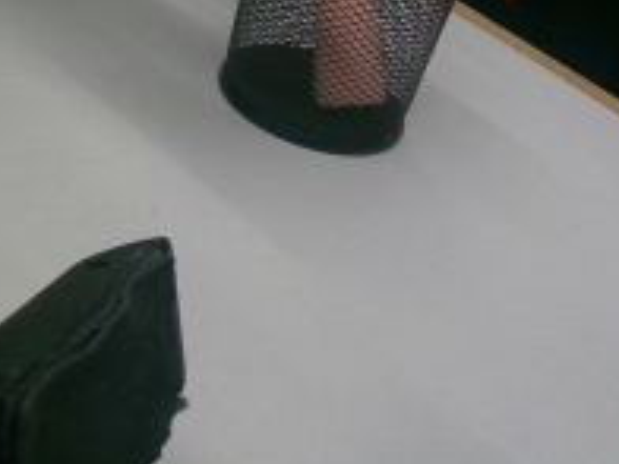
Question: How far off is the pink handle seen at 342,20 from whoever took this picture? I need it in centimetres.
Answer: approximately 24.7 centimetres

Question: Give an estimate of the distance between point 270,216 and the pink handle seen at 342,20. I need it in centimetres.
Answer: approximately 7.6 centimetres

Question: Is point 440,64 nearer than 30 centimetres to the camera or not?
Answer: no

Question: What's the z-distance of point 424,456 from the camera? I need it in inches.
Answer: approximately 6.8 inches

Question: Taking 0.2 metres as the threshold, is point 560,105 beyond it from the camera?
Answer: yes

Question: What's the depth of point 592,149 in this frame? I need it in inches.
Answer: approximately 14.2 inches

